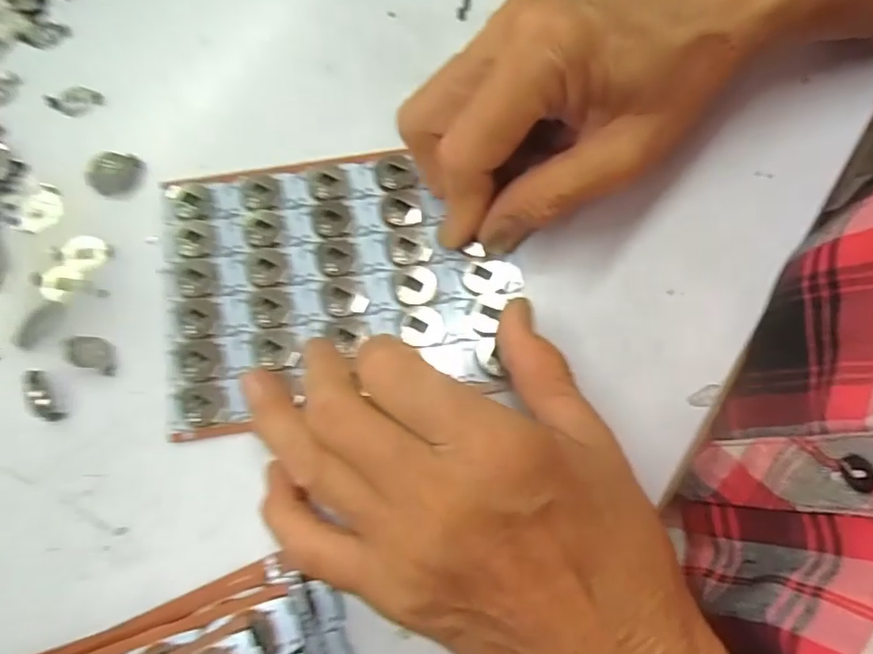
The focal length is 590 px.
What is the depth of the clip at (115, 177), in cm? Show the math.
Endpoints: (85, 172), (144, 172)
True size ≈ 2.7 cm
Apparent size = 144 − 85 = 59 px
Distance from the camera = focal length × true size / apparent size = 590 × 2.7 / 59 = 27.0 cm
